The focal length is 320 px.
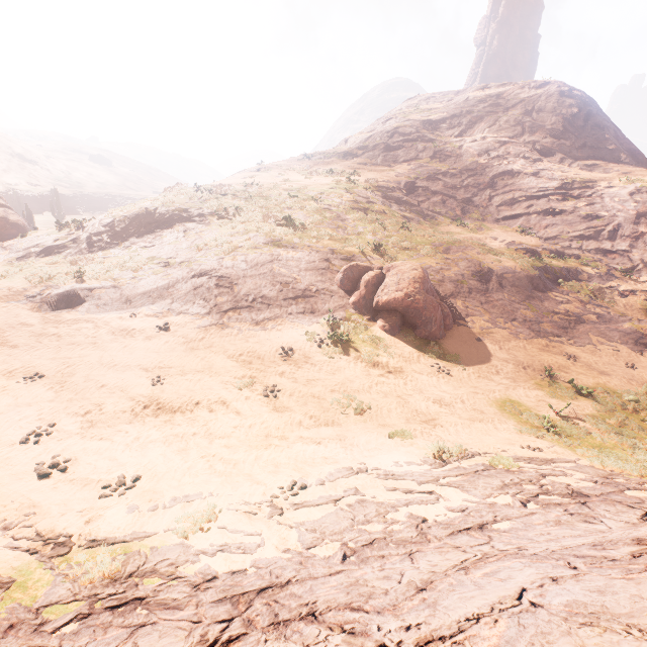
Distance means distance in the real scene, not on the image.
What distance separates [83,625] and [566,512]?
611 centimetres

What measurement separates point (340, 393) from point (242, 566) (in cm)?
680

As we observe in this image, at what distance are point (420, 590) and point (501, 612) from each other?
0.79m

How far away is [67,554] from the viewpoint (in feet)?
14.6

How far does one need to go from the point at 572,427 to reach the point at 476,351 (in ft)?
15.4

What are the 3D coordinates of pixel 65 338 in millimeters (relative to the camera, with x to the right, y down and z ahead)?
(-10118, 574, 12672)

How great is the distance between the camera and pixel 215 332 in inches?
532

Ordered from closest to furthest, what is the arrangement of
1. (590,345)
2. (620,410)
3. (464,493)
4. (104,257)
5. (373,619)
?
(373,619) → (464,493) → (620,410) → (590,345) → (104,257)

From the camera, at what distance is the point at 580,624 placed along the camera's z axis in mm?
1813

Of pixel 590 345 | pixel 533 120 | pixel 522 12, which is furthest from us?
pixel 522 12

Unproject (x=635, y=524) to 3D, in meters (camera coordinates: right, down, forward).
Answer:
(3.90, 2.51, 4.04)

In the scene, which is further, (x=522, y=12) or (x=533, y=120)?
(x=522, y=12)

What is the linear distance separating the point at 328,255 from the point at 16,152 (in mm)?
90792

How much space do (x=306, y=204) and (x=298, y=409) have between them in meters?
16.8

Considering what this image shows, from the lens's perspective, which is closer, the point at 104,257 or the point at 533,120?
the point at 104,257

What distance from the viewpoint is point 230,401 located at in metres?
9.78

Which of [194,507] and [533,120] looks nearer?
[194,507]

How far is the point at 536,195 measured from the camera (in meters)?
27.6

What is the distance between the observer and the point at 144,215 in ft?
64.8

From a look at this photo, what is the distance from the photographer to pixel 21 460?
7.05 meters

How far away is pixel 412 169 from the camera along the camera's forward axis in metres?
31.9

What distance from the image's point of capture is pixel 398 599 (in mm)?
2660

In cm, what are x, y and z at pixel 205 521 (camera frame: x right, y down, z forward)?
(-189, 317, 519)
